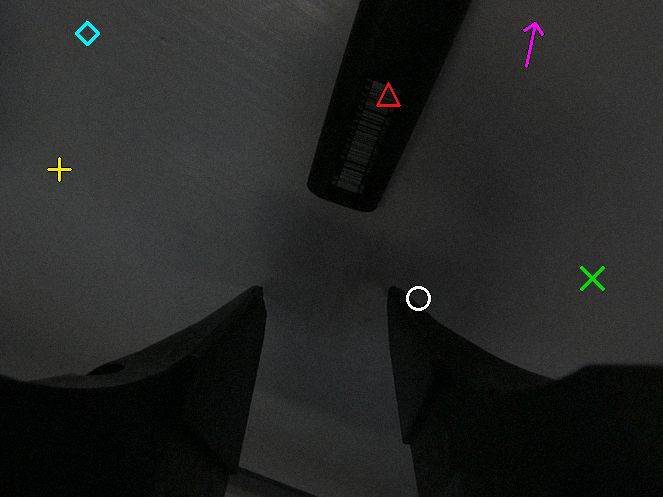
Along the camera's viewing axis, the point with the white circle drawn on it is 15.3 centimeters out.
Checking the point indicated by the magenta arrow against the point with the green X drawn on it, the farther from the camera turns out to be the point with the green X drawn on it.
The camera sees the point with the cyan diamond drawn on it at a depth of 11.9 centimeters.
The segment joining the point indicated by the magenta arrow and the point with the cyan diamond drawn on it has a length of 12.9 centimeters.
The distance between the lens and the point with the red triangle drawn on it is 11.1 centimeters.
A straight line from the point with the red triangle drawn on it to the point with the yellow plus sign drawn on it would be 11.3 centimeters long.
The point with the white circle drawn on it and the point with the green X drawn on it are 6.3 centimeters apart.
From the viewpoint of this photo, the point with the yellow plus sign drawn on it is 13.7 centimeters away.
